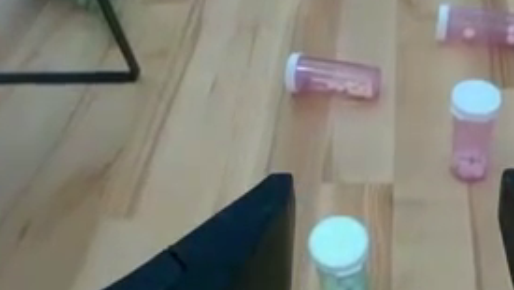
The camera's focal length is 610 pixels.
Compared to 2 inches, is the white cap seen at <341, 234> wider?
Nope.
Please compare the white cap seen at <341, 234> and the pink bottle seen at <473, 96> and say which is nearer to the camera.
The white cap.
